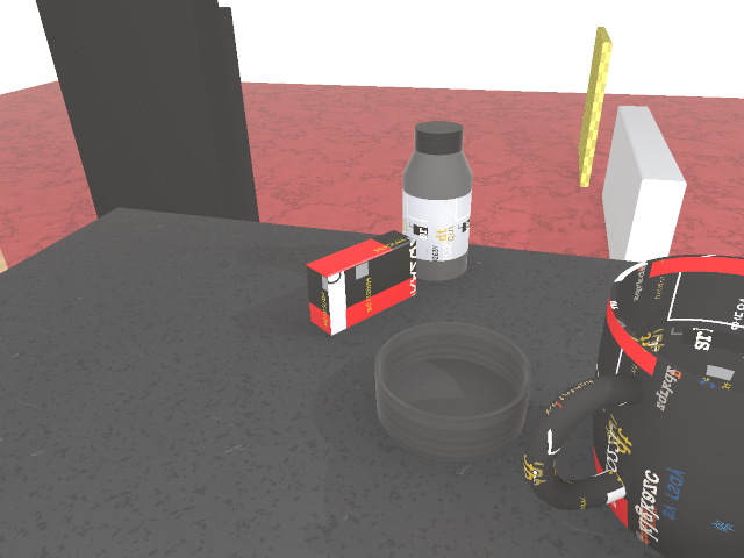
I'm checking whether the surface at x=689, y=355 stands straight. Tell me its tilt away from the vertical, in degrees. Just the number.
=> 7
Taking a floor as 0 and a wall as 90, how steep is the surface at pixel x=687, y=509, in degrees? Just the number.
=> 83
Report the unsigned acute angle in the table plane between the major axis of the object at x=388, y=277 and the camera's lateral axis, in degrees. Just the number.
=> 41
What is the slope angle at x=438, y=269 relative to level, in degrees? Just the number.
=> 90
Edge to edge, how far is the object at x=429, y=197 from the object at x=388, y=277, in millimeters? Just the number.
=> 16
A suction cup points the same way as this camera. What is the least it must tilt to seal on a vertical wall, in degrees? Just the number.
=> 29
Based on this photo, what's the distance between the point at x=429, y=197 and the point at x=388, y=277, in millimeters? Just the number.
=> 57
